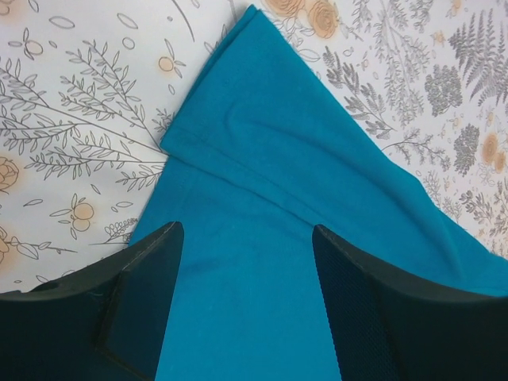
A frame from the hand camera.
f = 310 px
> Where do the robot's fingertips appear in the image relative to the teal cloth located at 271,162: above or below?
below
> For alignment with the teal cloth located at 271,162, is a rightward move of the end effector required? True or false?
true
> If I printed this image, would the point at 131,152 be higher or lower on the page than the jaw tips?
higher
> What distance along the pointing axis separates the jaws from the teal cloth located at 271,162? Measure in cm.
8.1
